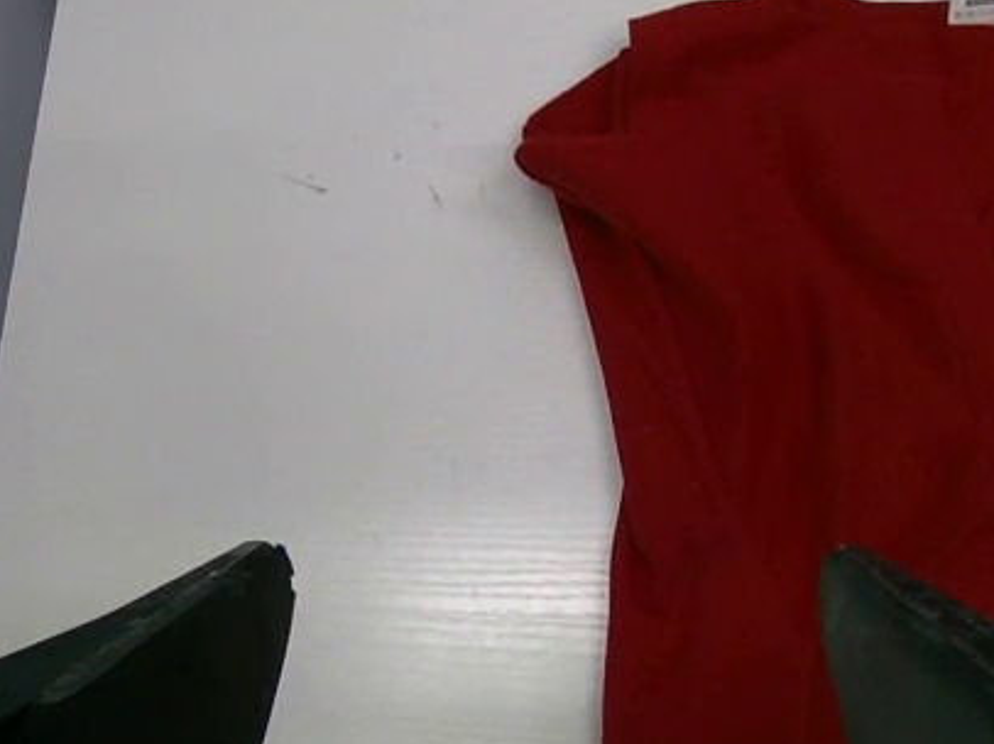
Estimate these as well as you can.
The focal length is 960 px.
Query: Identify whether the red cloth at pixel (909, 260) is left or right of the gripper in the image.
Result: Right.
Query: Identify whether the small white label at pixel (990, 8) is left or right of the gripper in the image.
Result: Right.
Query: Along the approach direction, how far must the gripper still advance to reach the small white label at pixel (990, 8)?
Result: Around 0.300 meters.
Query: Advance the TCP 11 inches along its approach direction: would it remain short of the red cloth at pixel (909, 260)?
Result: No.
